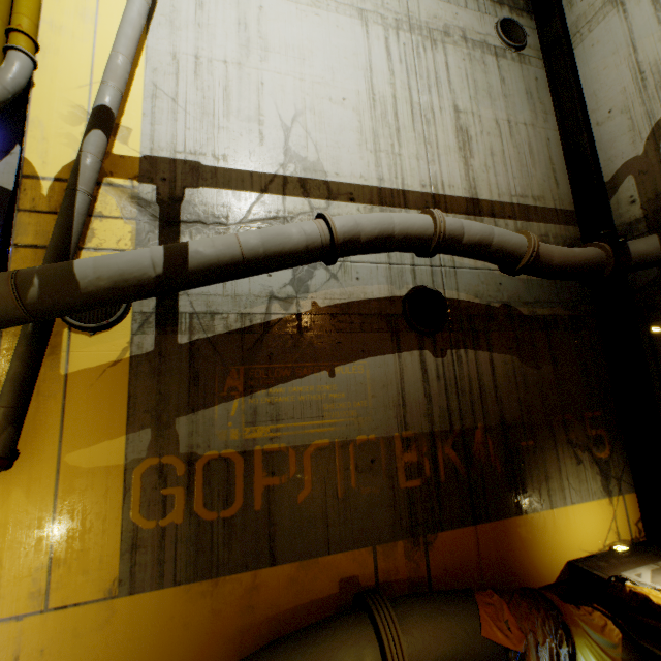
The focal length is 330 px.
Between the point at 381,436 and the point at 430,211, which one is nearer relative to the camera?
the point at 430,211

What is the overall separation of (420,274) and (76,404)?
5.10 metres

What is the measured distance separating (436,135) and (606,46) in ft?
12.8

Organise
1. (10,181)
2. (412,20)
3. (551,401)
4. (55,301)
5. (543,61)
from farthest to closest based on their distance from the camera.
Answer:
(543,61) > (412,20) > (551,401) > (10,181) > (55,301)

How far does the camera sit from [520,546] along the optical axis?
505cm

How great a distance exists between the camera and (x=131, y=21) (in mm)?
4402

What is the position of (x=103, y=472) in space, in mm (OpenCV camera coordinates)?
(-2614, 1637, 3811)

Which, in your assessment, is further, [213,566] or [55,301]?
[213,566]

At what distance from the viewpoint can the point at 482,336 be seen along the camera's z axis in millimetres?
5617

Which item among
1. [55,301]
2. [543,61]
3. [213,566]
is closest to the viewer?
[55,301]

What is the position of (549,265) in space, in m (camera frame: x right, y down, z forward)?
(3.16, -0.93, 4.76)

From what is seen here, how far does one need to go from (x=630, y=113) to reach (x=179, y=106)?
310 inches

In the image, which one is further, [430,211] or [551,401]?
[551,401]

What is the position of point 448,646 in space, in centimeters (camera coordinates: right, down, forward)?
(119, 316, 331)

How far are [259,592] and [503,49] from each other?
1092 cm

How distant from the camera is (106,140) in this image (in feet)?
13.6

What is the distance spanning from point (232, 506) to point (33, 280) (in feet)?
10.5

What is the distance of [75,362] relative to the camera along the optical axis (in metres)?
3.95

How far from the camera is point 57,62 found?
457 centimetres

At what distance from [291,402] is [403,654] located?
2.78 meters

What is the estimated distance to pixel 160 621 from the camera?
12.1ft

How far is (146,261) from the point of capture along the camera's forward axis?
322 centimetres

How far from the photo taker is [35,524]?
3559 millimetres
